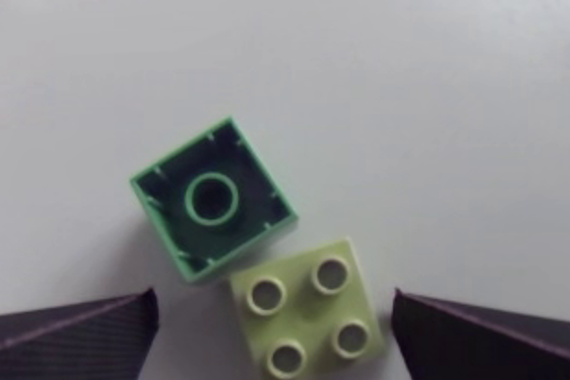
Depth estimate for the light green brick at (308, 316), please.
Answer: About 9.6 centimetres from the camera.
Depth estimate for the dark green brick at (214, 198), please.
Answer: About 10.8 centimetres from the camera.
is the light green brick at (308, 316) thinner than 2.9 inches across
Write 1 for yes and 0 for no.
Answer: 1
